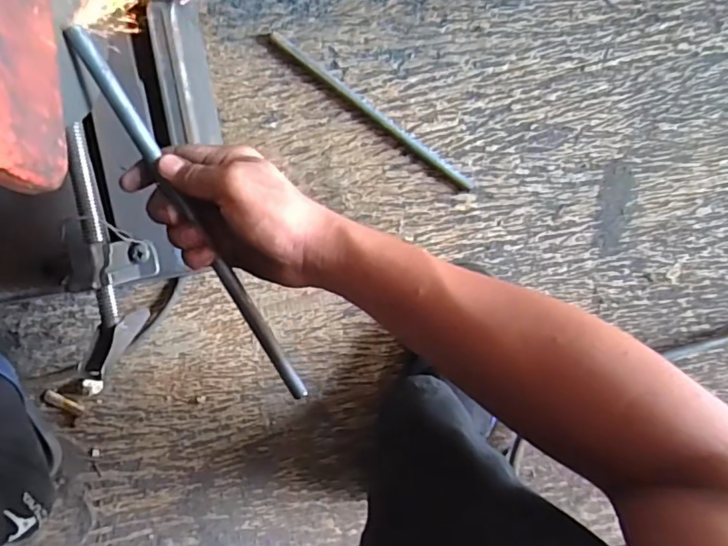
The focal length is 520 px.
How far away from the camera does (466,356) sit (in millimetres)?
278

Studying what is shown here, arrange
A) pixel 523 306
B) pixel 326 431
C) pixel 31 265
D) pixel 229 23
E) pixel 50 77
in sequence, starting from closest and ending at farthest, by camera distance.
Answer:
pixel 50 77, pixel 523 306, pixel 31 265, pixel 229 23, pixel 326 431

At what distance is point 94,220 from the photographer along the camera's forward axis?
420mm

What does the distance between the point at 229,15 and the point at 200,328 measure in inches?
12.34

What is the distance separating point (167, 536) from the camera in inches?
21.92

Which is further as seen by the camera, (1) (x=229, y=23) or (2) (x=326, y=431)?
(2) (x=326, y=431)

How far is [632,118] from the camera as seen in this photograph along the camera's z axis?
55.5 centimetres

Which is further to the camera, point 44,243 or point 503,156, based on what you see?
point 503,156

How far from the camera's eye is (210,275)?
534 millimetres

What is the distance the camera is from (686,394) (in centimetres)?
23.2

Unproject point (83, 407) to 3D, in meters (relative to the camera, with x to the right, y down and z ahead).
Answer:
(-0.287, 0.137, 0.531)

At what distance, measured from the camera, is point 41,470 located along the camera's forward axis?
0.498m

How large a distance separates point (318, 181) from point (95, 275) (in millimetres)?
231

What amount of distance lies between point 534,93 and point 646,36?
0.442ft

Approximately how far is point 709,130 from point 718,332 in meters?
0.221

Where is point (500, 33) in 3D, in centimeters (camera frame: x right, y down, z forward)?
(14.1, -24.7, 53.6)

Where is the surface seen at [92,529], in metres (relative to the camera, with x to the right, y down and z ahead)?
(-0.285, 0.270, 0.547)

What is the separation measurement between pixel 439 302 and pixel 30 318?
1.467 feet

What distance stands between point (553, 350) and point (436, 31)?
0.397 m

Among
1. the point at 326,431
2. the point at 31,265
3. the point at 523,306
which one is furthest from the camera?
the point at 326,431

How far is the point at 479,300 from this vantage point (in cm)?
27.3

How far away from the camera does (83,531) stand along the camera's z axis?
21.48 inches

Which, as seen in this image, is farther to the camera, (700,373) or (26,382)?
(700,373)
